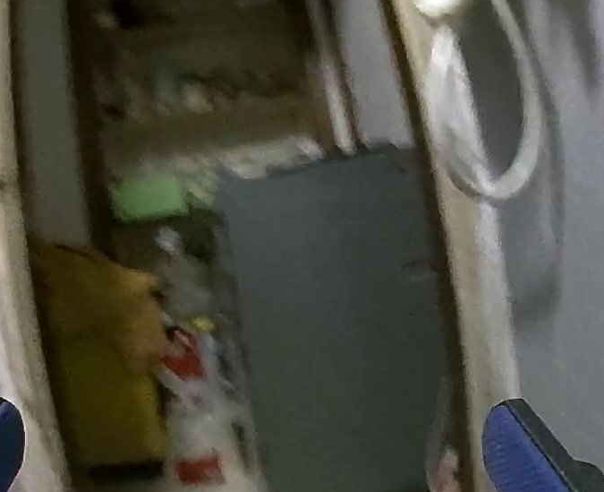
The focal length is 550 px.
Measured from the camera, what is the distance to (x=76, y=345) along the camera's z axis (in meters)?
1.602

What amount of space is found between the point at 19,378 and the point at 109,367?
93.2 centimetres

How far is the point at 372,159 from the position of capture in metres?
1.193

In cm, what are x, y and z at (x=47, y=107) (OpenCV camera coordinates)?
(-95.4, -52.9, 188.3)

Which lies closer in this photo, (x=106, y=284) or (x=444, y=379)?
(x=444, y=379)

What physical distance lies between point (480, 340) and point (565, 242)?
0.661 ft

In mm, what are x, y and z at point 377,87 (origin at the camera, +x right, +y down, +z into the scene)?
(233, -476, 1611)

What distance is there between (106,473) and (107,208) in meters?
0.935

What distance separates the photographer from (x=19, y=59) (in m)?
0.848

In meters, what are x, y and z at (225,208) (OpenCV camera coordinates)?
(-0.154, -0.077, 1.114)

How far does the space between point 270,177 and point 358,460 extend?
64.3cm

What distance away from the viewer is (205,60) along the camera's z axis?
205.3cm

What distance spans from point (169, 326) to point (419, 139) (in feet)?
3.836

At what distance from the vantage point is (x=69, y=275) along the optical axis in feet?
5.317

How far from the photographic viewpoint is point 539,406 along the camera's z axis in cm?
81.6

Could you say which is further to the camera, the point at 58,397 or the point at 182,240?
the point at 182,240

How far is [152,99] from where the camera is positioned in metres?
2.013

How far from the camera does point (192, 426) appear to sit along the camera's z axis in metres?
1.608

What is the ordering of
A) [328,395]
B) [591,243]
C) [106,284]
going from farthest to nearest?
[106,284]
[328,395]
[591,243]

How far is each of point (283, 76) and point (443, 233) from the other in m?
1.399

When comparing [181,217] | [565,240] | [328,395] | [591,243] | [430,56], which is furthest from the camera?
[181,217]

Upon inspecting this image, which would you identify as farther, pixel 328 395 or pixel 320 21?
pixel 320 21

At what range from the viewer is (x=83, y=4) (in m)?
1.930
